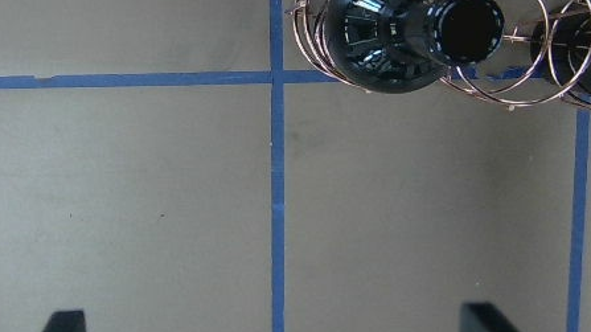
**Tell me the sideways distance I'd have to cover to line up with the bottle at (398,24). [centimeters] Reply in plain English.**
The arm's lateral step to align the jaws with the bottle at (398,24) is 6.5 centimeters to the right.

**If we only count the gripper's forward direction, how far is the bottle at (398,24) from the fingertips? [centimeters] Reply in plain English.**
The remaining forward travel before the fingers are even with the bottle at (398,24) is 12.3 centimeters.

